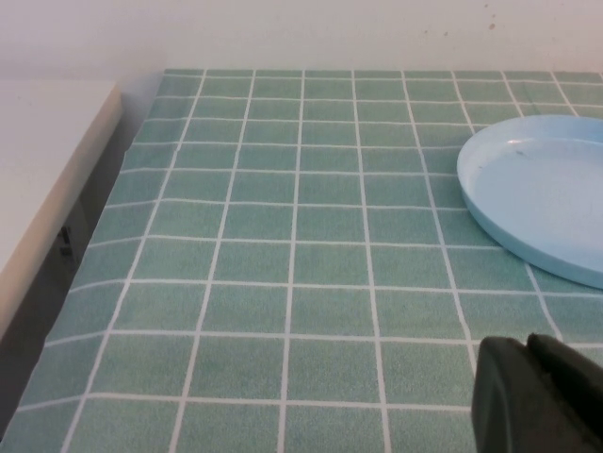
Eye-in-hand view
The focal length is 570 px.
Tell me if the white ledge @ column 38, row 170 is nearer to the camera than 100 centimeters. Reply YES or NO.
Answer:
YES.
Who's farther from the camera here, the point at column 511, row 230 or the point at column 524, row 46? Reply in plain English.
Answer:
It would be the point at column 524, row 46.
is the point at column 398, row 382 further away than 70 centimeters from cam
Reply YES or NO.
Answer:
NO.
What is the distance between the camera and the point at column 484, row 278? Round it. Reply in plain English.
Answer:
Approximately 38 centimeters.
Can you tell how far the point at column 67, row 404 is from the camera? Round it. Reply in plain English.
Answer:
I'd say 30 centimeters.
I need the actual distance from the white ledge @ column 38, row 170 to the point at column 511, row 230, not the on-screen one. Round it. Reply in plain English.
Answer:
Best guess: 35 centimeters.
Would you say the point at column 126, row 373 lies more than 40 centimeters from where the camera is? Reply YES or NO.
Answer:
NO.
